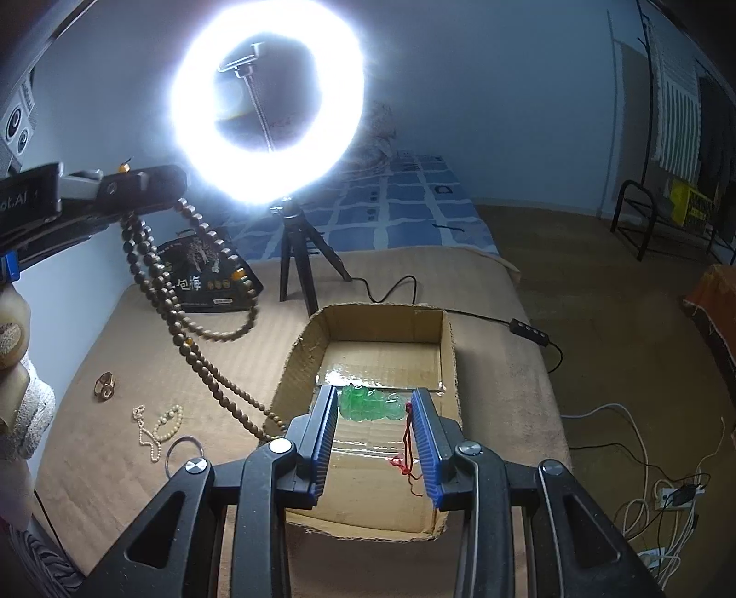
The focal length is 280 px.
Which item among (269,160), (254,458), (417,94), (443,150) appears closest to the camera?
(254,458)

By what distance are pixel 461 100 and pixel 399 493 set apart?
5.476 feet

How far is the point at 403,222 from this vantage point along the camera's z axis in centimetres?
69.8

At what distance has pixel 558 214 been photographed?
1.402 meters

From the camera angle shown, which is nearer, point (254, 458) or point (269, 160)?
point (254, 458)

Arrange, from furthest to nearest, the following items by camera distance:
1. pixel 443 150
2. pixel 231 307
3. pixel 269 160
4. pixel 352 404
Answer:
pixel 443 150, pixel 231 307, pixel 269 160, pixel 352 404

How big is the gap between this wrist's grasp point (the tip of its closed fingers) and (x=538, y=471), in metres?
0.082

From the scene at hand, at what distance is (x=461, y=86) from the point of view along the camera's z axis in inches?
41.66

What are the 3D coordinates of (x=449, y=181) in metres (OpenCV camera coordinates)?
(0.298, -0.517, 0.945)

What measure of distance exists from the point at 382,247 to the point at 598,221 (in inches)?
67.29

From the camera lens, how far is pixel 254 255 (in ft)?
2.195

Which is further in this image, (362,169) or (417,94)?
(417,94)

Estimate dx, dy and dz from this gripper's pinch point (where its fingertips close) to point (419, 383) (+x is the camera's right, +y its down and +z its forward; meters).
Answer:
(0.058, 0.040, 0.202)

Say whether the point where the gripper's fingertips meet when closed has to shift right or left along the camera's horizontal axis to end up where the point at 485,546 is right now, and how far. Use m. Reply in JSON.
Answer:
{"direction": "right", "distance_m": 0.023}

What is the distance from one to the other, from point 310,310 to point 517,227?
1330 mm

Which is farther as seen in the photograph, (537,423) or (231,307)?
(231,307)

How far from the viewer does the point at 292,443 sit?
0.078m

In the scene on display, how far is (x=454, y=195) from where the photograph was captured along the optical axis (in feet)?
2.739

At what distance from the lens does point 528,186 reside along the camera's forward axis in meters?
1.395

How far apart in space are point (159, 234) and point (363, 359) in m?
0.881

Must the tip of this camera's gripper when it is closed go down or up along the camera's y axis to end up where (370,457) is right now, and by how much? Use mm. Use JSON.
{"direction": "down", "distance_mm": 108}

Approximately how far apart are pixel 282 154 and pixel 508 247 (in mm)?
1158

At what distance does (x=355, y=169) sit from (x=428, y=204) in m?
0.411

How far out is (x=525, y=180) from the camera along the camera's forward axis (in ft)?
4.507

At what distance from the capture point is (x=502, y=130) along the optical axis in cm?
119.6

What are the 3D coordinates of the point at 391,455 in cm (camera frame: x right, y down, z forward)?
(2.2, 14.2, 27.1)

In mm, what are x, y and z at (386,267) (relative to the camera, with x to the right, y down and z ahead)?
(31, -98, 530)
